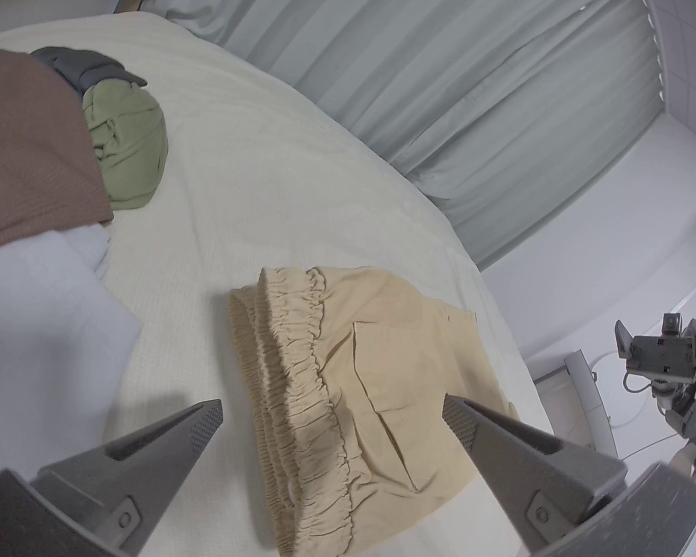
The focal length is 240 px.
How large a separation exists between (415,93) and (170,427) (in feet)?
4.42

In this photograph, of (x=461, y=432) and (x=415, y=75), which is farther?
(x=415, y=75)

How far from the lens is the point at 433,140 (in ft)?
3.67

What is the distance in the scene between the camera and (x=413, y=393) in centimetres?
18.9

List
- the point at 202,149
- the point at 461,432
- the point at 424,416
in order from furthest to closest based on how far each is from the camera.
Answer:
the point at 202,149, the point at 424,416, the point at 461,432

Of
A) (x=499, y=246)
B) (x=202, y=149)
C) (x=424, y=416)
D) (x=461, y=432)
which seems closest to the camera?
(x=461, y=432)

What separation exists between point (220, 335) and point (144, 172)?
0.450 feet

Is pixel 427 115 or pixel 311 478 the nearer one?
pixel 311 478

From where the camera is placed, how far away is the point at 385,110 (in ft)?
3.30

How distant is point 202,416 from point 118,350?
59 mm

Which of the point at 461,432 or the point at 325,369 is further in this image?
the point at 325,369

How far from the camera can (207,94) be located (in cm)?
29.2

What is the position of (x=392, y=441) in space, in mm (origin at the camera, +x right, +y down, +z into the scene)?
(30, 102, 130)

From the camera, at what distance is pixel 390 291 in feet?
0.69

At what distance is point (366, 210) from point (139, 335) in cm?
40.1

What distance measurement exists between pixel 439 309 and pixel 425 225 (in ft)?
1.61

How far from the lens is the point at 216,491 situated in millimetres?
80

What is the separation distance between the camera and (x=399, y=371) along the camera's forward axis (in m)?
0.20

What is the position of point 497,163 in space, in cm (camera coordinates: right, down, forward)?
(92.5, -70.4, 125.3)

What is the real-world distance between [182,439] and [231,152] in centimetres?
29.4

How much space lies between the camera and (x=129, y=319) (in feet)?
0.30

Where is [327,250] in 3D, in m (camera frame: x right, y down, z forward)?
(-0.022, -0.032, 0.266)

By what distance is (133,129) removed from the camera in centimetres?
12.0
